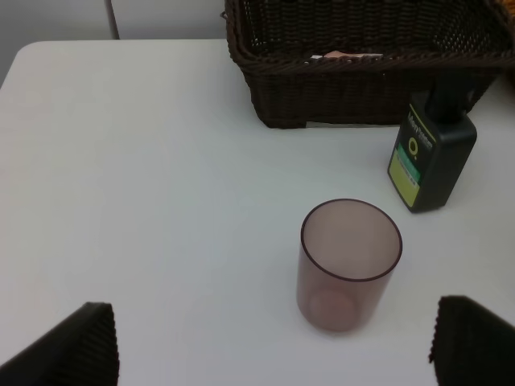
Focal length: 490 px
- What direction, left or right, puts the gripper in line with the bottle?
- Right
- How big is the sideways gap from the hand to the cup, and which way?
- Right by 6.7 cm
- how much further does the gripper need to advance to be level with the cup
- Approximately 23.2 cm
